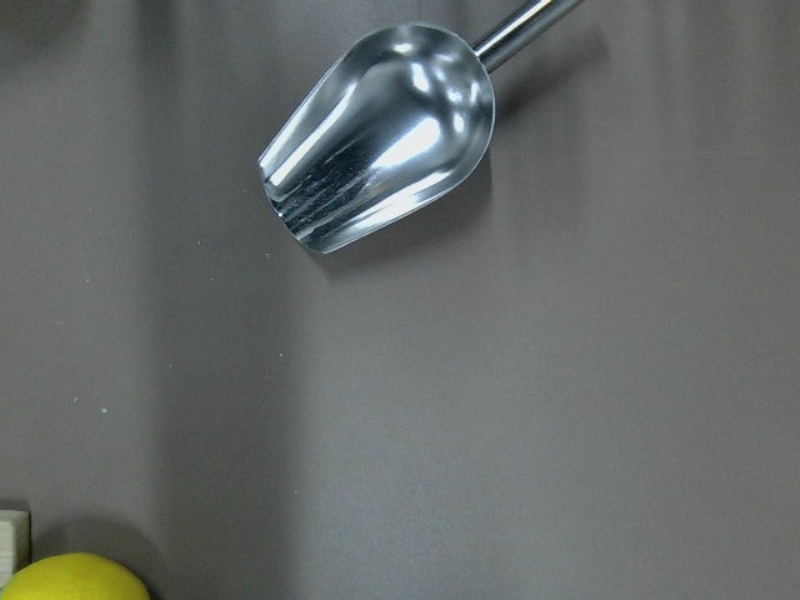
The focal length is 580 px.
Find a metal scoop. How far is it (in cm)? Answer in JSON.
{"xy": [395, 124], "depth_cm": 34.0}
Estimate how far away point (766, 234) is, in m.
0.365
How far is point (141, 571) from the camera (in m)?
0.375
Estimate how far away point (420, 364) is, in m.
0.369
